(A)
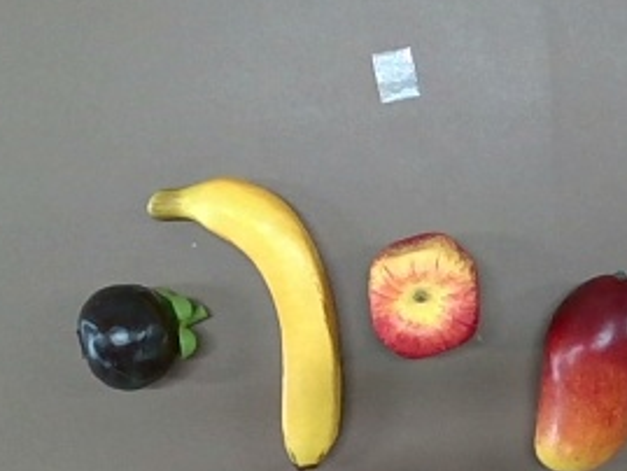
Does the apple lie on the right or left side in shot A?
Right

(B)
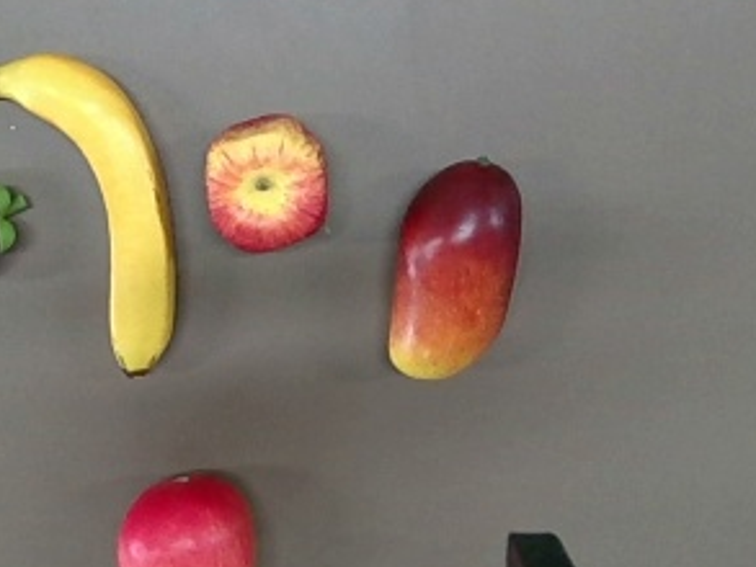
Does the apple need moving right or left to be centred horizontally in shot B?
Right

